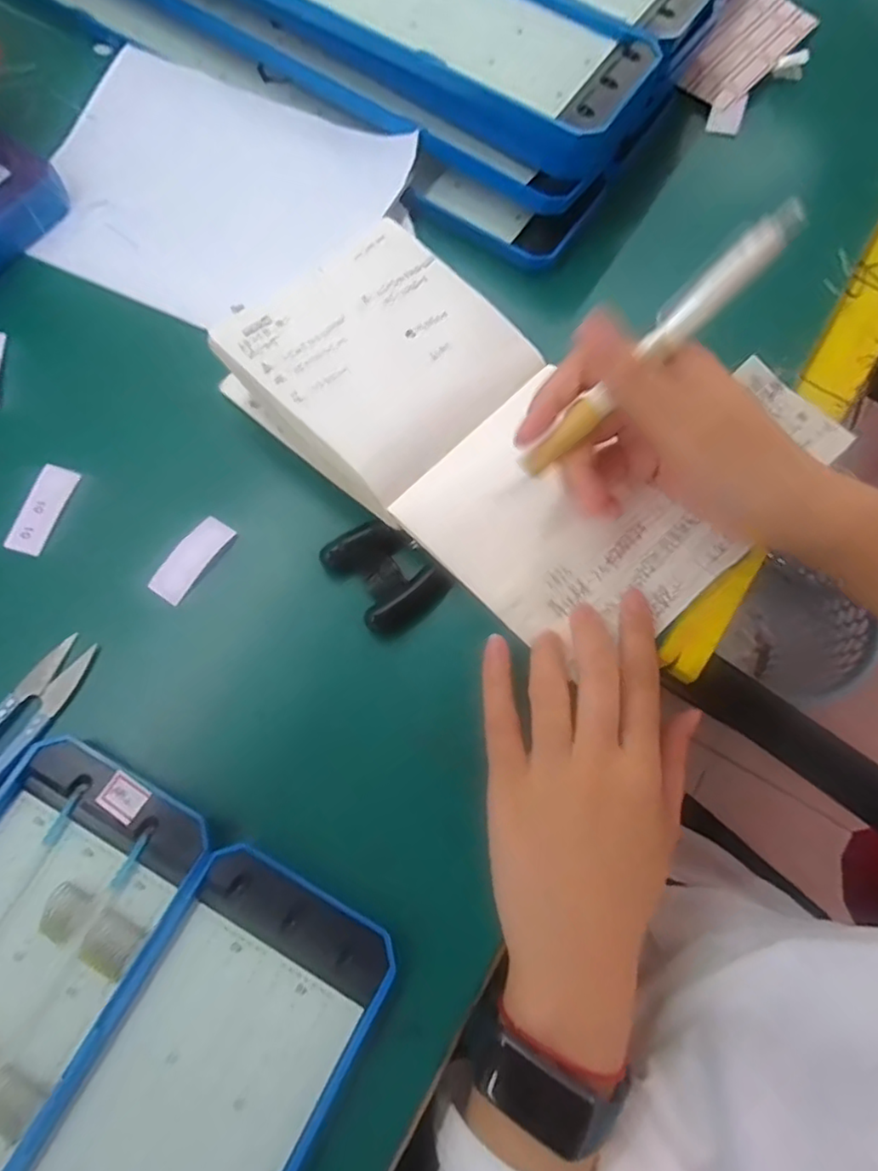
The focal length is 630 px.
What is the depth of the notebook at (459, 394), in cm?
31.0
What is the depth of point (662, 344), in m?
0.239
